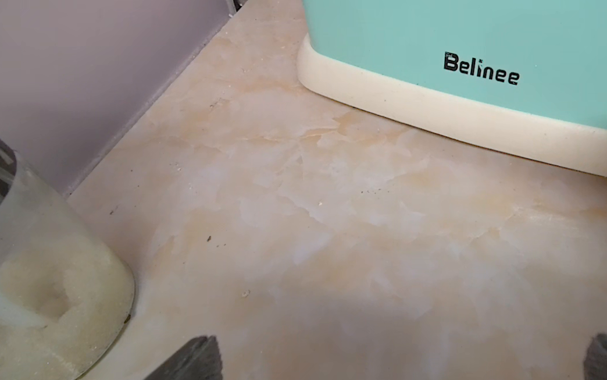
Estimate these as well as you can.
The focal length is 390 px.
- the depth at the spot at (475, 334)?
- around 0.173 m
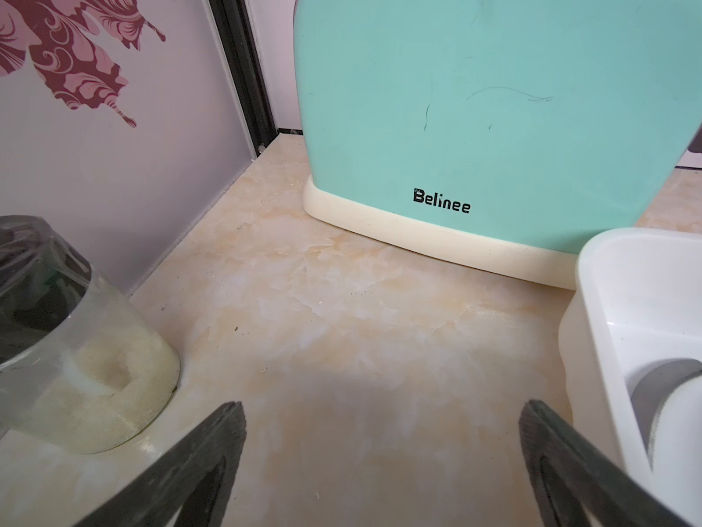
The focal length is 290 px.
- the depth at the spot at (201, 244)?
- around 0.282 m
